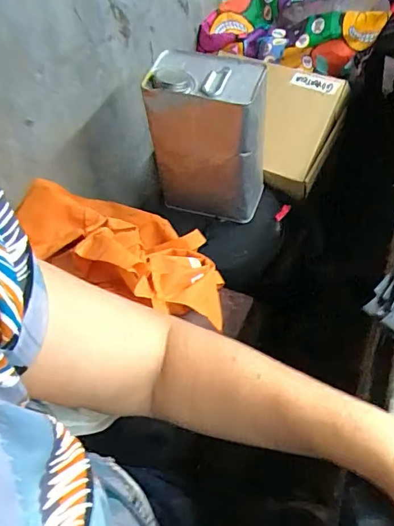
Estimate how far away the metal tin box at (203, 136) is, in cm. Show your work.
Edges: (203, 53), (203, 215)
Real size: about 25.0 cm
Size in the image = 215 - 53 = 162 px
Focal length: about 450 px
Distance from the camera = focal length * real size / size in the image = 450 * 25.0 / 162 = 69.4 cm
